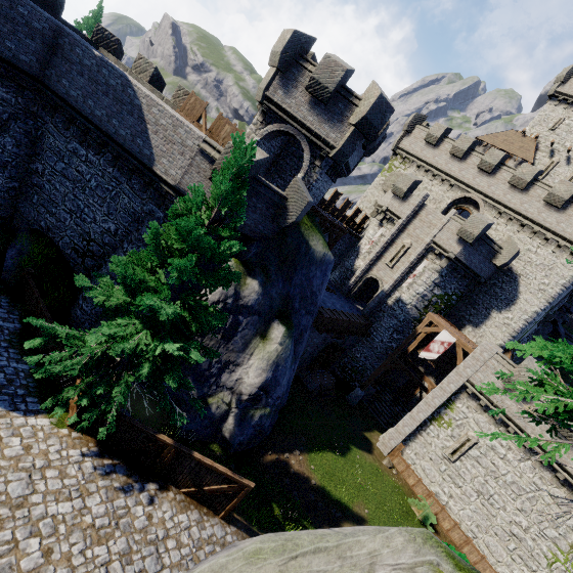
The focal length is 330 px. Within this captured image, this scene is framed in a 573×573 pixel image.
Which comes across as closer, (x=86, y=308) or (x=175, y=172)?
(x=175, y=172)

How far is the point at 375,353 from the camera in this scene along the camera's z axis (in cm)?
2867

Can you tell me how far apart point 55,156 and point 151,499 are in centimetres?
1627

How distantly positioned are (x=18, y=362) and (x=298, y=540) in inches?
455

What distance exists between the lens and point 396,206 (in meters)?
28.4

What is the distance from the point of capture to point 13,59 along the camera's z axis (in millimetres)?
14656

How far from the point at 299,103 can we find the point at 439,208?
19.5 m

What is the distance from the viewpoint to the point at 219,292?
15.0 meters

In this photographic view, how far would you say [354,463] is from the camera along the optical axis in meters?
20.9

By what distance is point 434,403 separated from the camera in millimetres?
22423

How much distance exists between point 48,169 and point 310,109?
13647 millimetres

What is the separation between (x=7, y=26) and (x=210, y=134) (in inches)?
355

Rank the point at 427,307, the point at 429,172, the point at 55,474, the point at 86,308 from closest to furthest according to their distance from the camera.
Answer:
the point at 55,474 < the point at 86,308 < the point at 427,307 < the point at 429,172

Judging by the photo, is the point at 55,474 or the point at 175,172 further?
the point at 175,172

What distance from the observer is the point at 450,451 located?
21.7 m

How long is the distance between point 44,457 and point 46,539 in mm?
2140

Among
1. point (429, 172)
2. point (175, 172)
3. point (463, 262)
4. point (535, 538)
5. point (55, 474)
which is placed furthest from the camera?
point (429, 172)

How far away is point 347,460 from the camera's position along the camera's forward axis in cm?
2064

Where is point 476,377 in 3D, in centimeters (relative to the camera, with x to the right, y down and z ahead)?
(1240, 589, 2120)

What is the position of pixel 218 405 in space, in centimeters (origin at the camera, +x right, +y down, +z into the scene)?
(-318, 557, 1546)

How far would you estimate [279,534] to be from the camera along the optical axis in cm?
590

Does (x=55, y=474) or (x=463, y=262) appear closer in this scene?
(x=55, y=474)

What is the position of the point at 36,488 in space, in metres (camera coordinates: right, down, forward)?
(-6.25, 5.04, 8.36)
